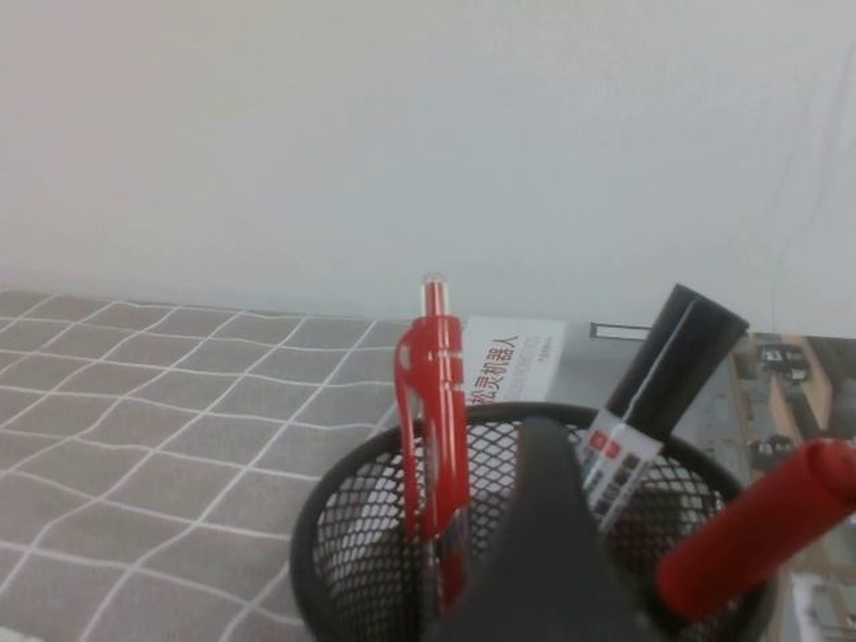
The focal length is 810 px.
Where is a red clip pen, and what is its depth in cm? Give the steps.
Pixel: (430, 373)
Edges: (403, 445), (465, 441)
Size in the image = √((465 − 403)² + (445 − 441)²) = 62 px
Real size ≈ 1.5 cm
Depth = focal length × real size / size in the image = 810 × 1.5 / 62 = 19.6 cm
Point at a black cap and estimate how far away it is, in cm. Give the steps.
Pixel: (693, 333)
Edges: (639, 429), (714, 302)
Size in the image = √((714 − 639)² + (429 − 302)²) = 147 px
Real size ≈ 3.1 cm
Depth = focal length × real size / size in the image = 810 × 3.1 / 147 = 17.1 cm
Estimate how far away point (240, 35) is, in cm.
46.4
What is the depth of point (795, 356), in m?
0.371
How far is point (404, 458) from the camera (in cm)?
19.1
